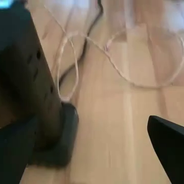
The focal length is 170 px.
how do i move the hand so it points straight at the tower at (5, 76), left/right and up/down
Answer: Left: 52 millimeters; up: 32 millimeters.
